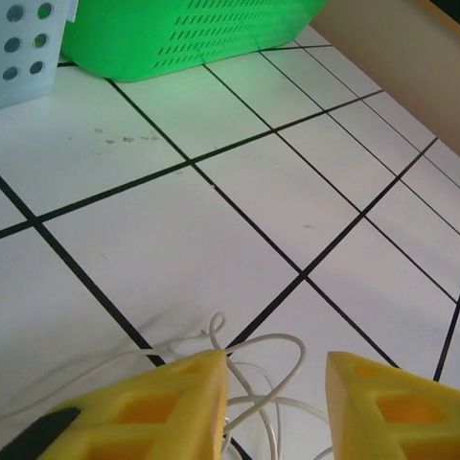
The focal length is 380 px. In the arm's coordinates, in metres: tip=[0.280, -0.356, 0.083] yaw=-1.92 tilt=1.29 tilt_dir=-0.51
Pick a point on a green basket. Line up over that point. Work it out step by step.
Green basket: at (186, 33)
Where the gripper would land: (180, 447)
Offset right in the image ≈ -0.054 m
Offset up in the image ≈ 0.224 m
Image right, in the arm's axes = (cos(yaw), sin(yaw)) = (cos(-1.92), sin(-1.92)) = (-0.342, -0.940)
Image up, in the arm's axes = (-sin(yaw), cos(yaw)) = (0.940, -0.342)
Move = offset right × image right + offset up × image up = -0.054 × (-0.342, -0.940) + 0.224 × (0.940, -0.342) = (0.229, -0.026) m
New position = tip + move = (0.280, -0.356) + (0.229, -0.026) = (0.509, -0.382) m
Distance to move = √(0.229² + (-0.026)²) = 0.230 m
Lined up before the move (within 0.02 m)? 0.230 ≥ 0.02, so no
